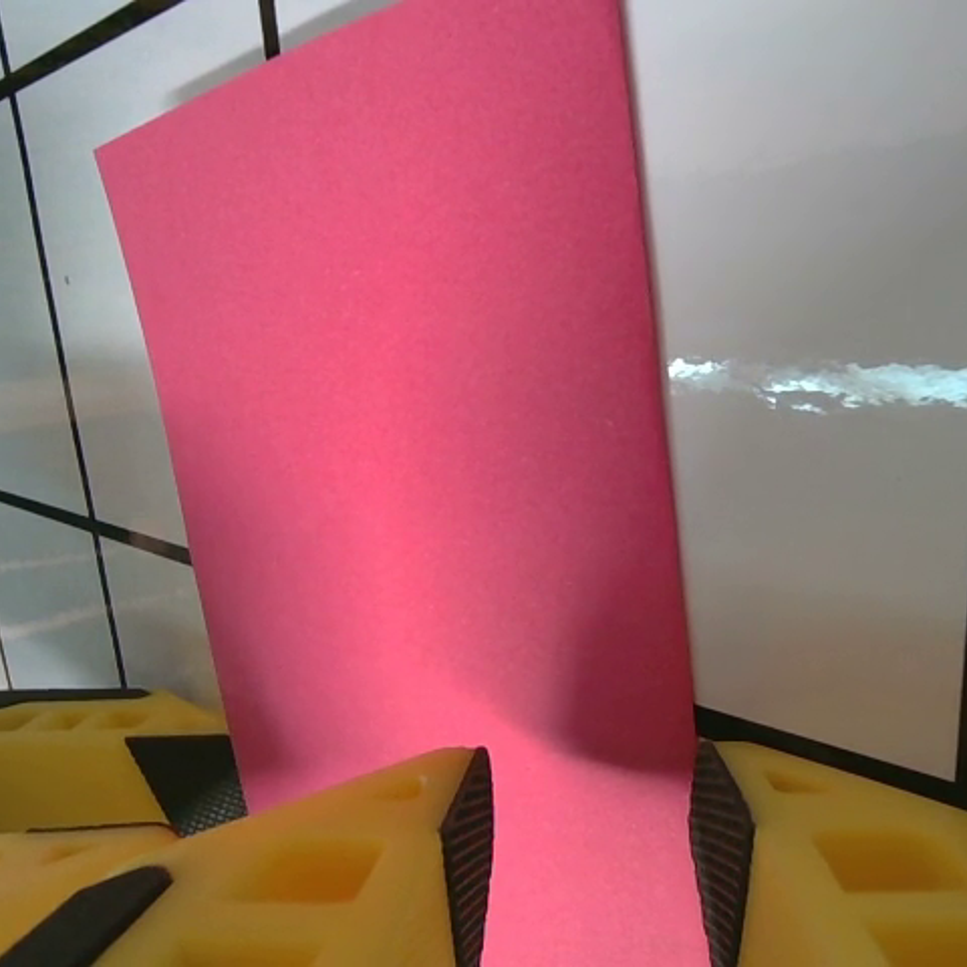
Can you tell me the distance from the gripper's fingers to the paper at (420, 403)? 53 millimetres.
